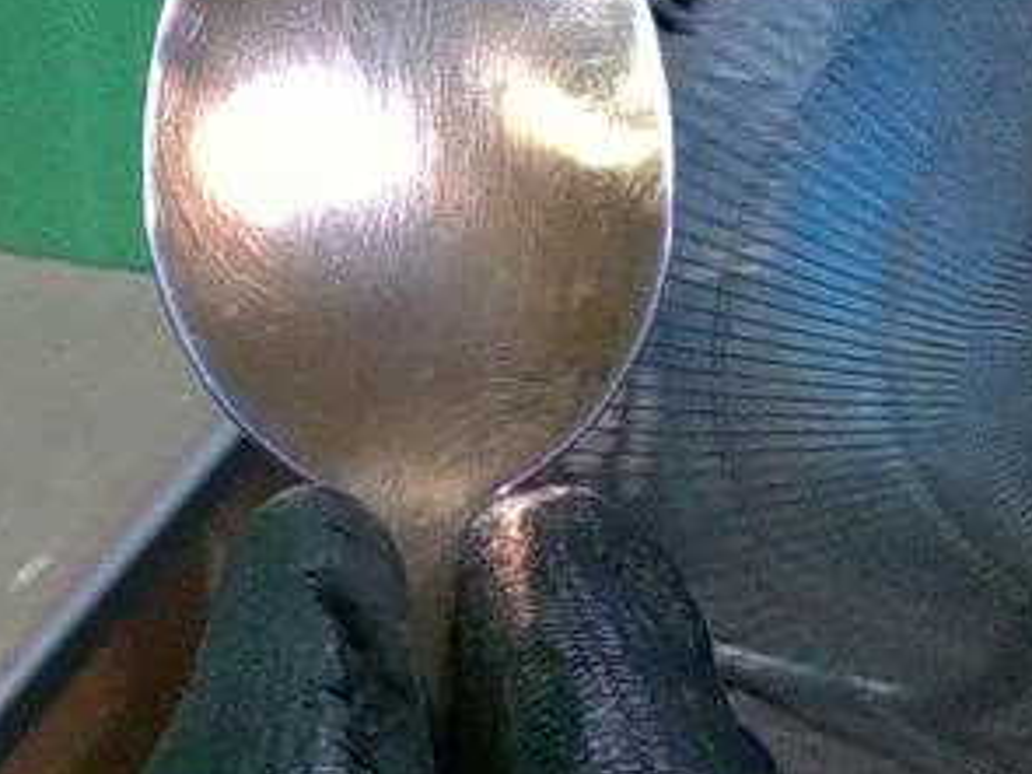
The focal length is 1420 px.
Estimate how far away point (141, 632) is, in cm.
34.5
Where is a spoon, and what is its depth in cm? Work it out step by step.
Position in the image: (407, 141)
Edge pixels: (162, 10), (650, 319)
Size in the image = sqrt((650 - 162)**2 + (319 - 10)**2) = 578 px
Actual size ~ 4.7 cm
Distance from the camera = focal length * actual size / size in the image = 1420 * 4.7 / 578 = 11.5 cm
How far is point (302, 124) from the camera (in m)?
0.115
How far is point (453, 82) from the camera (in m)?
0.117
